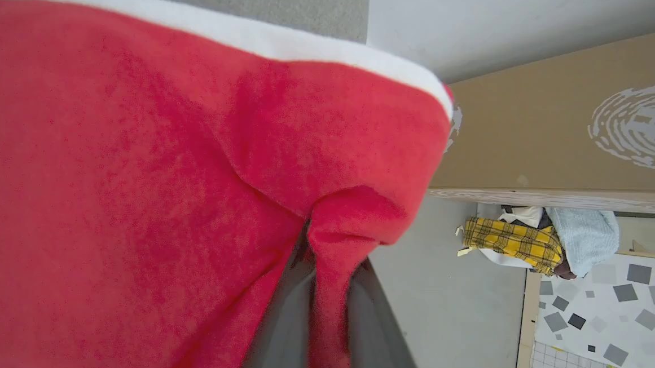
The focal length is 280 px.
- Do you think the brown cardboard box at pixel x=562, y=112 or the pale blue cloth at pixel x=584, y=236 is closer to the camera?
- The brown cardboard box
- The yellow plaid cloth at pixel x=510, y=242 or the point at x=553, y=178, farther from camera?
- The yellow plaid cloth at pixel x=510, y=242
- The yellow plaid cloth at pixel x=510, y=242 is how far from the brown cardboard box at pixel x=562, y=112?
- 65.9 cm
